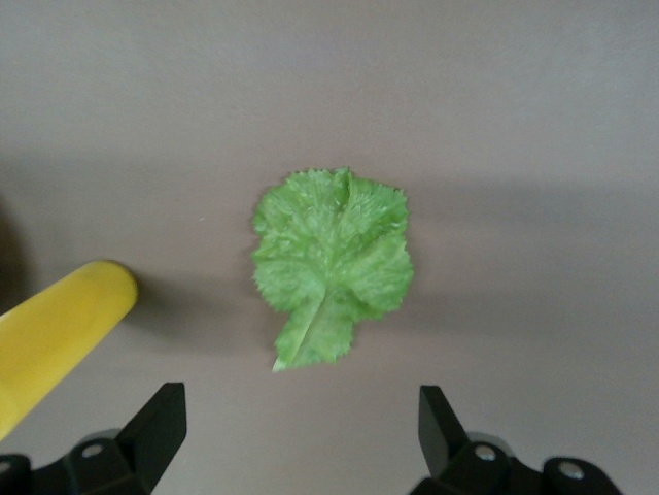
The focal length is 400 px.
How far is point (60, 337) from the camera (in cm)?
21.8
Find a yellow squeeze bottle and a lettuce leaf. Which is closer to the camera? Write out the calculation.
Yellow squeeze bottle: at (54, 329), depth: about 21.8 cm
Lettuce leaf: at (331, 257), depth: about 28.4 cm
Depths: 21.8 < 28.4
Closer to the camera: yellow squeeze bottle
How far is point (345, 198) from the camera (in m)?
0.277
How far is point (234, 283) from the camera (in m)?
0.312
